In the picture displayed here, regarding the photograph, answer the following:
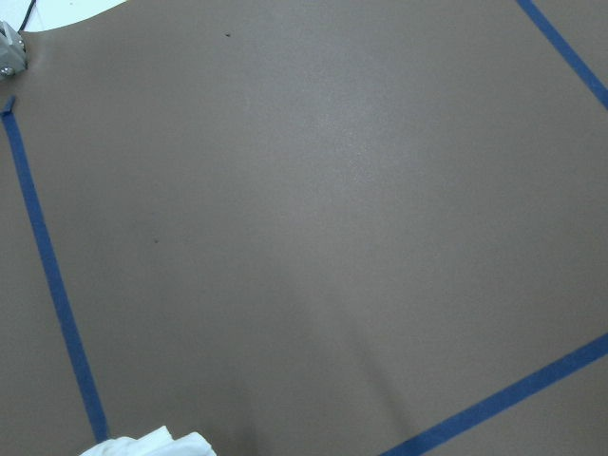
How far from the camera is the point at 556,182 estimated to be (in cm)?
28.9

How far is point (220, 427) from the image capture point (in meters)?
0.26

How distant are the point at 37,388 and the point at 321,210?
21.7 centimetres

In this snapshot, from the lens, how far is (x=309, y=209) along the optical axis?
0.986ft

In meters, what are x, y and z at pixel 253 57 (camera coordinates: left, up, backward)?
(0.041, 0.132, -0.343)

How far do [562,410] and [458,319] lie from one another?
74 mm

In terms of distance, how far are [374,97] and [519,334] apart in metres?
0.19

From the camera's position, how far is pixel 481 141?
30.3 cm

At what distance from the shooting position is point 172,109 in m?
0.34

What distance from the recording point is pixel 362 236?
0.955ft

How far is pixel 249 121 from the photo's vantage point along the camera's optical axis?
326 millimetres

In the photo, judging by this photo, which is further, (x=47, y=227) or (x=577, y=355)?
(x=47, y=227)

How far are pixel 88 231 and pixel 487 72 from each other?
309 mm

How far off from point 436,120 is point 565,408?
19.7 centimetres

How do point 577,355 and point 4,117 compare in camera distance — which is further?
point 4,117

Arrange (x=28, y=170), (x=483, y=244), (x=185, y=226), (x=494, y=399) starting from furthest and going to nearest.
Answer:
(x=28, y=170) → (x=185, y=226) → (x=483, y=244) → (x=494, y=399)

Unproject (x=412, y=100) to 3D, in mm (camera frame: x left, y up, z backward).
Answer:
(-78, 92, -318)

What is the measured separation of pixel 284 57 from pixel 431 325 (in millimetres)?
225

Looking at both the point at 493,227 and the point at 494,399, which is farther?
the point at 493,227

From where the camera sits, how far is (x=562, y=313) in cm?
26.4

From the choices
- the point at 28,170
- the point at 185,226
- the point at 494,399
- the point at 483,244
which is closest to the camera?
the point at 494,399

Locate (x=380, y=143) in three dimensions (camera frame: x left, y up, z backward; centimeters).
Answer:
(-5.3, 5.8, -31.0)

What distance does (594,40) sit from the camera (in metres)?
0.32
